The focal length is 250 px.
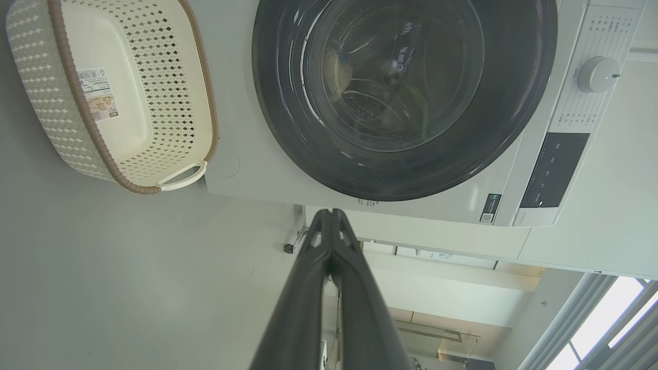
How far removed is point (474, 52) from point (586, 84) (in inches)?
7.06

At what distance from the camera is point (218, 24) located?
1.507ft

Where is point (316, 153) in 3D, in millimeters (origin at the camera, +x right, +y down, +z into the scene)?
(-24, -52, 500)

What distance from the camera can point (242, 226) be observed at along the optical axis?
3.228ft

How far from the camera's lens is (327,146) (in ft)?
1.68

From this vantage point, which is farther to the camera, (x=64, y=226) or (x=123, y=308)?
(x=123, y=308)

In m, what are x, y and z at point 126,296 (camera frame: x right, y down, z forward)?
(-0.411, 0.237, 0.497)

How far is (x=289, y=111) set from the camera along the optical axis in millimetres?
477

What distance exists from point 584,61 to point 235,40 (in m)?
0.59

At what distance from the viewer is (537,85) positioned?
37.5cm

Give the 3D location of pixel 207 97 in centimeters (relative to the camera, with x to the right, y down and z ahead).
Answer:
(-22.4, -15.2, 46.3)

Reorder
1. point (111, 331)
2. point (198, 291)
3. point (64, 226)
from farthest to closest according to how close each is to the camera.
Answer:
point (198, 291)
point (111, 331)
point (64, 226)

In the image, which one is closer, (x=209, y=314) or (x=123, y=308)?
(x=123, y=308)

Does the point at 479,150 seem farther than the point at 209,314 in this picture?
No

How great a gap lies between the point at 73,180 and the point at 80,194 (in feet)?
0.09

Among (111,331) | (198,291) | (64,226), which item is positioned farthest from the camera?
(198,291)

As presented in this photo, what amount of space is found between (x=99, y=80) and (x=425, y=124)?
57.7 centimetres

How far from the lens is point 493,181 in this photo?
1.592 feet

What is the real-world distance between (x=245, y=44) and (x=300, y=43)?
10.3cm

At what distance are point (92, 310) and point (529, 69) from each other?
2.707 feet

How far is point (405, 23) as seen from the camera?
43.7 cm

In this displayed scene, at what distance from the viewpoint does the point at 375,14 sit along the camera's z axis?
44.1cm

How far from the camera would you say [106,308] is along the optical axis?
1.483ft
